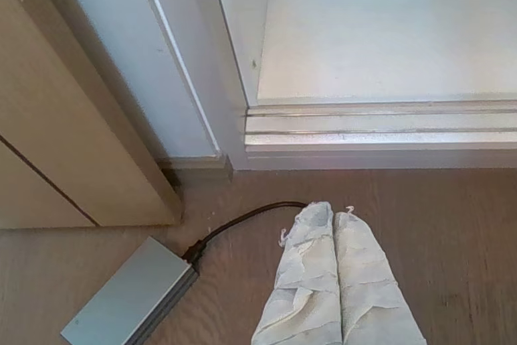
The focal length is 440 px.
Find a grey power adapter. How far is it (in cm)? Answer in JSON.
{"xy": [107, 331], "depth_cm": 67.3}
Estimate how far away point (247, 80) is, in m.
0.797
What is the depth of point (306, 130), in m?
0.802
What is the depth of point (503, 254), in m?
0.745
